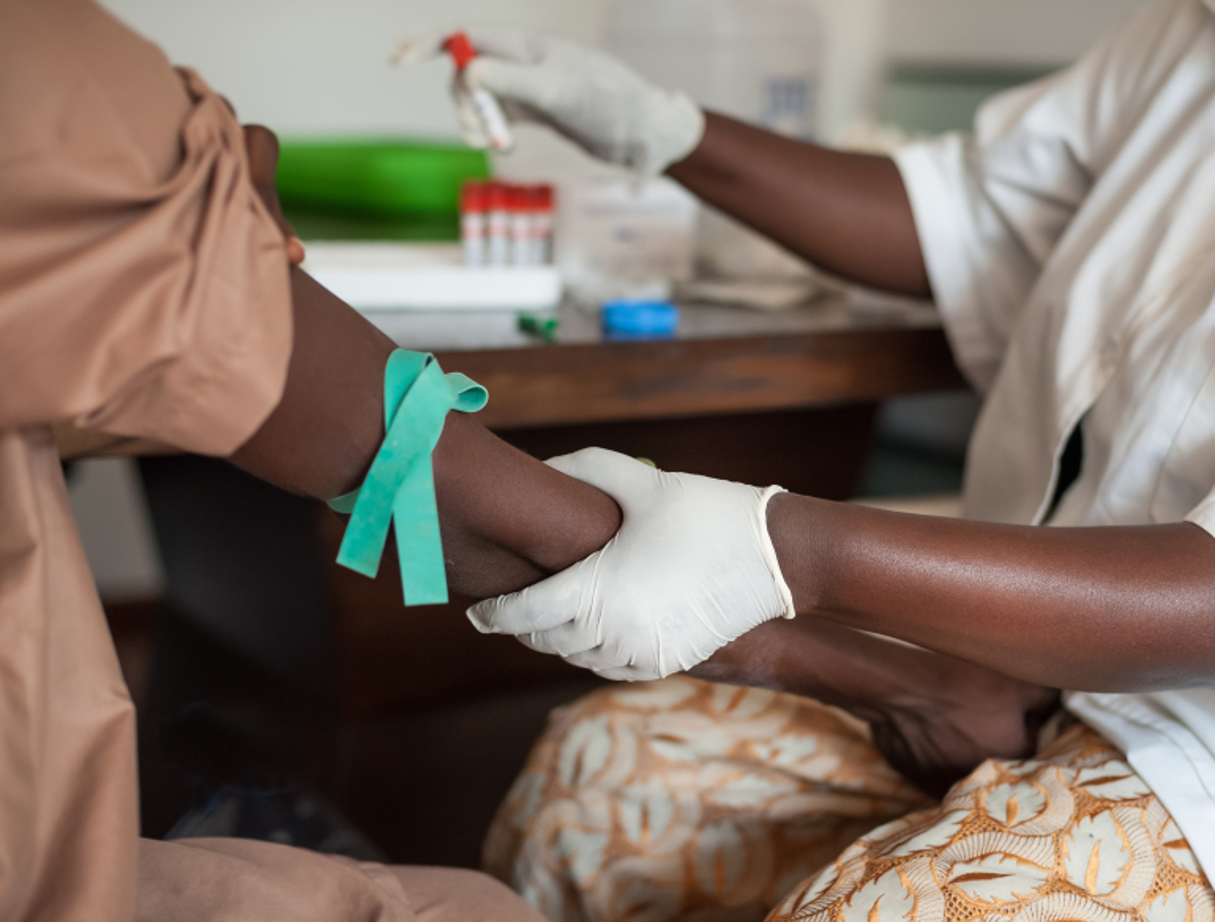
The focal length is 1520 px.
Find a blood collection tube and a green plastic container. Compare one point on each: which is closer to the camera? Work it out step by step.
Blood collection tube: at (478, 93), depth ≈ 107.6 cm
Green plastic container: at (376, 188), depth ≈ 137.8 cm
Compare the depths: 107.6 < 137.8
Answer: blood collection tube
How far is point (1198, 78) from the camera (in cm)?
96.7
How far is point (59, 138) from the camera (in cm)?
66.4
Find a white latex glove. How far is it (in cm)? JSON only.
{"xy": [652, 575], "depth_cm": 78.0}
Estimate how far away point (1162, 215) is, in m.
0.949
